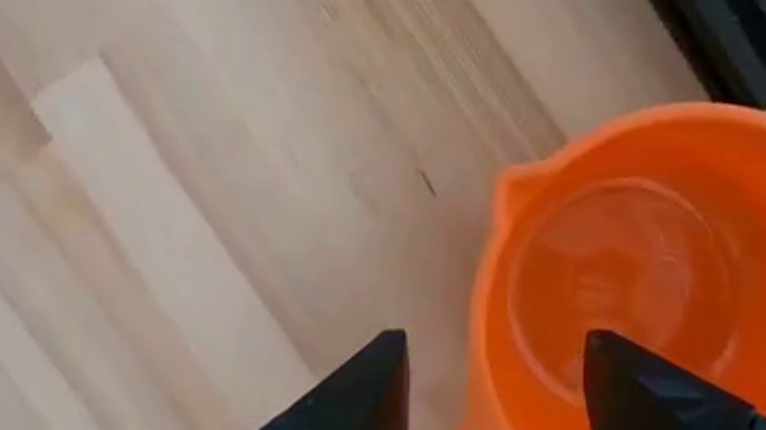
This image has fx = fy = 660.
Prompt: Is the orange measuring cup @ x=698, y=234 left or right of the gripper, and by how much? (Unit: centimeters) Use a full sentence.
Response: The side-to-side move that centers the gripper on the orange measuring cup @ x=698, y=234 is 5.7cm right.

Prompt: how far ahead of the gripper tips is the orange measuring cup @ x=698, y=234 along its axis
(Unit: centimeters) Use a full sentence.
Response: Depth-wise, along the approach, the orange measuring cup @ x=698, y=234 lies in front of the fingers by 6.8cm.

